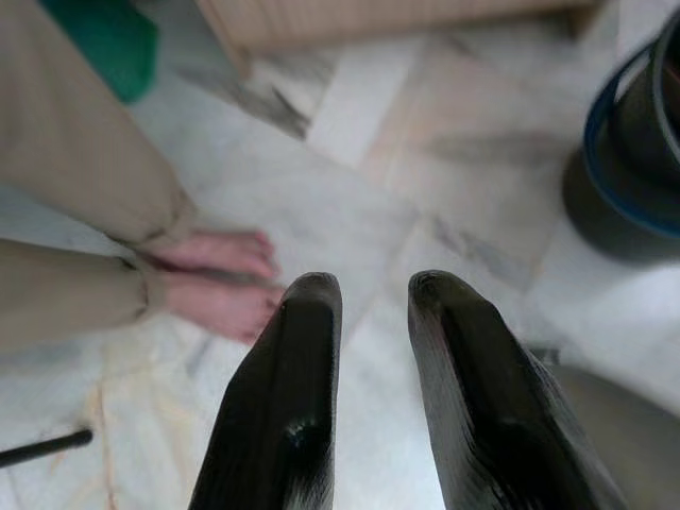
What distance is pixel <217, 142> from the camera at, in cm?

It's roughly 77.7 cm from the lens.

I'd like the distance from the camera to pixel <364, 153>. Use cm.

Looks like 72.9 cm.

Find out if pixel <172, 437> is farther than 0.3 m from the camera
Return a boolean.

True

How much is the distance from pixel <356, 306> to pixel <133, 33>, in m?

Best guess: 0.651 m.

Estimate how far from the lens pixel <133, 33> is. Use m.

Estimated at 0.803 m.

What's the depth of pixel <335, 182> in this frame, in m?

That's 0.725 m.

